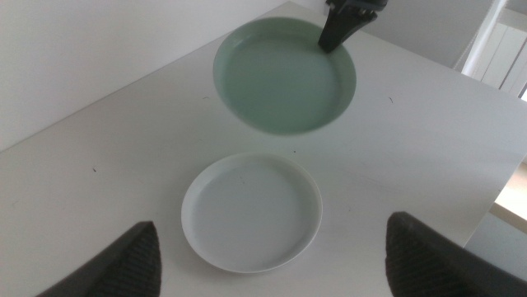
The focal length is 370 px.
the mint green bowl how wide
I need it in centimeters. Answer: 17.6 centimeters.
Range to the mint green bowl? I need it in centimeters. Answer: 47.1 centimeters.
